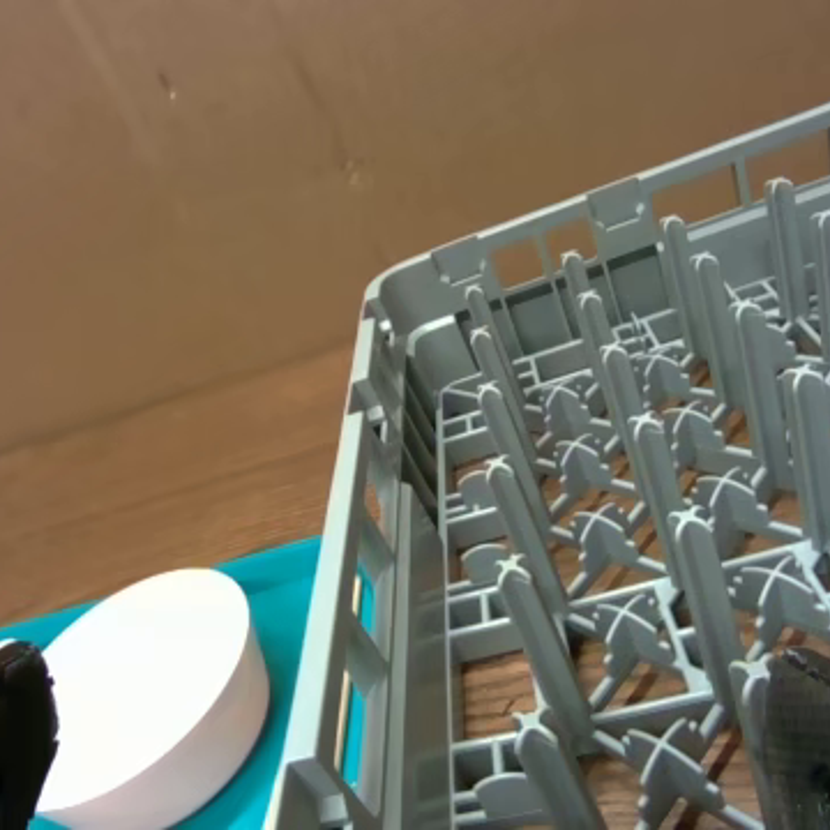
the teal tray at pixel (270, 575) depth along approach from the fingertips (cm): 26.1
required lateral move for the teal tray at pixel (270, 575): left
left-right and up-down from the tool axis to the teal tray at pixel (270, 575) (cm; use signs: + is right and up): -7.5, -17.8
